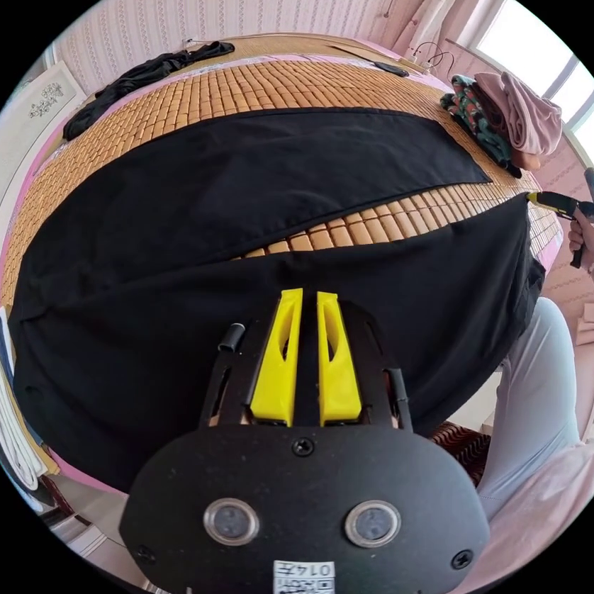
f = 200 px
the pants at <251, 184> depth: 220 mm.
depth reading for point <477, 186>: 284 mm.
depth at point <249, 411>: 64 mm.
camera range to point <280, 174>: 228 mm.
point <381, 225> depth estimate: 233 mm.
point <174, 198> compared to point <390, 197>, nearer: Point <174, 198>.
